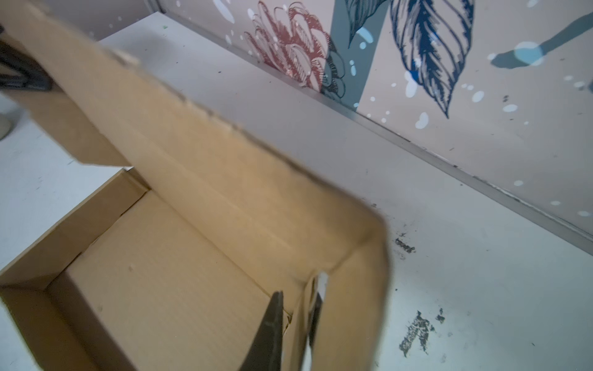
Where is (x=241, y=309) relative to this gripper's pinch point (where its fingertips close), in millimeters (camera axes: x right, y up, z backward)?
(-63, -90, -153)

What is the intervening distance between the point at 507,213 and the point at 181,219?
1.537 feet

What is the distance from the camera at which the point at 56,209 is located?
1.005 feet

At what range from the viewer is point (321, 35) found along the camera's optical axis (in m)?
0.37

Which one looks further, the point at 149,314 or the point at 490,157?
the point at 490,157

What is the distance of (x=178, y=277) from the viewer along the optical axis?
0.26 meters

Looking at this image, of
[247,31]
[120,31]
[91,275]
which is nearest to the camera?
[91,275]

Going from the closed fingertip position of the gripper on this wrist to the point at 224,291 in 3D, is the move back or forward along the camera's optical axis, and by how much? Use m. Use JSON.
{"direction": "forward", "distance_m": 0.161}

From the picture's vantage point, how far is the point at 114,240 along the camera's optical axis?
11.20 inches

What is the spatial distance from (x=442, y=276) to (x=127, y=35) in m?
0.79

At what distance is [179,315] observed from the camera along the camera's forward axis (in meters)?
0.24

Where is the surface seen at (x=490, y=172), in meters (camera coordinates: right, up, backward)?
(0.313, 0.014, -0.334)

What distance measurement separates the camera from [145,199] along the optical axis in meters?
0.31

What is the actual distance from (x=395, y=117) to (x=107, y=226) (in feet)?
1.57

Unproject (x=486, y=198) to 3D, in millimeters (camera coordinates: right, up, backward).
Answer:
(285, -23, -311)

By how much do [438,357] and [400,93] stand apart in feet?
1.11

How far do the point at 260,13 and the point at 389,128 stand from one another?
1.095ft

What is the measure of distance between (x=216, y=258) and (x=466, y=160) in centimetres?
41.3

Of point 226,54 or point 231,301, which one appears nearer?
point 231,301

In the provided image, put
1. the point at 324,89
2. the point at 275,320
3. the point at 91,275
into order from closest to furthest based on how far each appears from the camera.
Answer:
the point at 275,320 → the point at 91,275 → the point at 324,89

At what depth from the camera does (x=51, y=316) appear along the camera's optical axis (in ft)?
0.77

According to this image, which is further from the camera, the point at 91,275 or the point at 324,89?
the point at 324,89

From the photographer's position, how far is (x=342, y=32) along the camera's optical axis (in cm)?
34.3

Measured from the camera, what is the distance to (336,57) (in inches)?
14.82

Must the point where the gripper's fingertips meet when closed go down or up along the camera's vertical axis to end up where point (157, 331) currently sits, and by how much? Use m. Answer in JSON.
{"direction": "down", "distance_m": 0.109}

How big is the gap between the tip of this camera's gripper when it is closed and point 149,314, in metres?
0.25

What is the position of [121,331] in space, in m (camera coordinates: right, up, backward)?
(-0.198, -0.159, -0.237)
